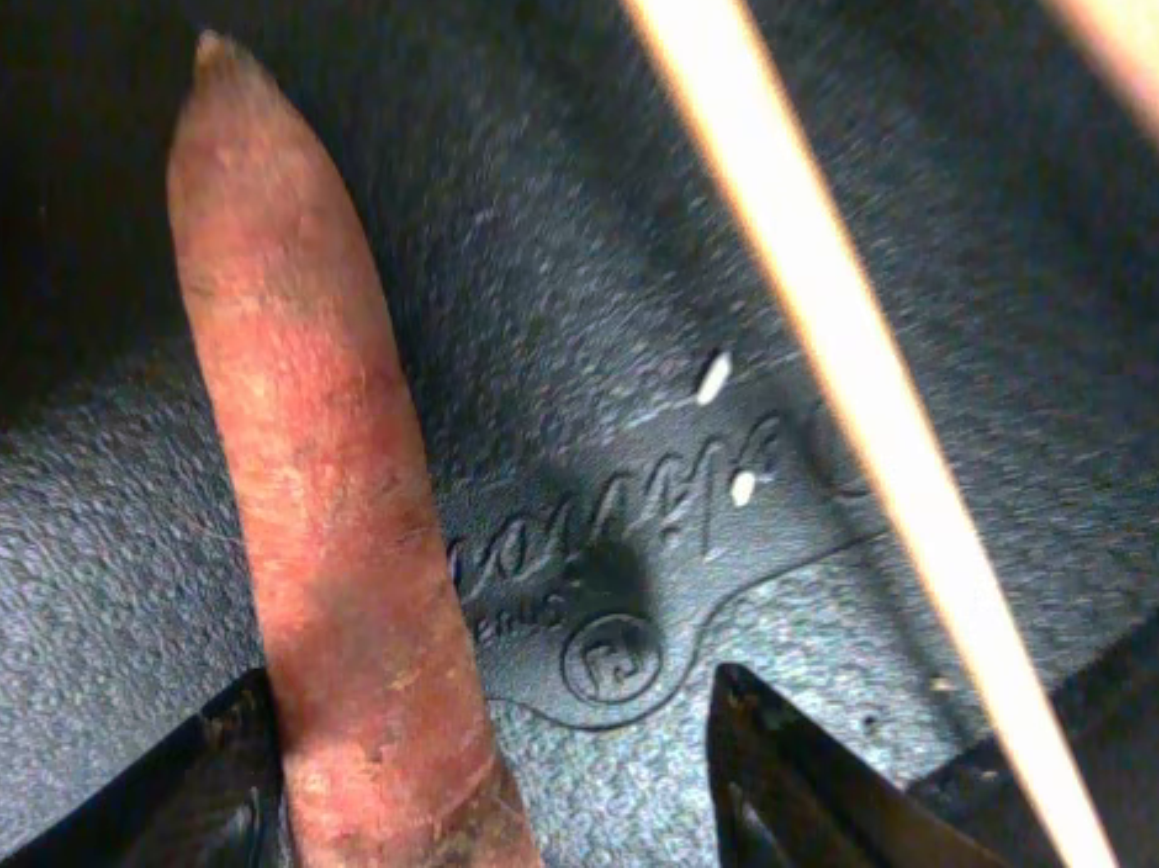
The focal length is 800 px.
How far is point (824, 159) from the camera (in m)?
0.097
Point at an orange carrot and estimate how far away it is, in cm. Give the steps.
Pixel: (329, 474)
Edge pixels: (234, 487), (420, 436)
Span in the image = √((420 − 234)² + (487 − 436)²) = 193 px
Real span ≈ 2.1 cm
Distance from the camera = focal length × real span ÷ span in the image = 800 × 2.1 ÷ 193 = 8.7 cm
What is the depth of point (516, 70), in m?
0.092
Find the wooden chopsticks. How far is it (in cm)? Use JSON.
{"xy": [847, 351], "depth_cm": 7.7}
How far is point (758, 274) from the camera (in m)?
0.099
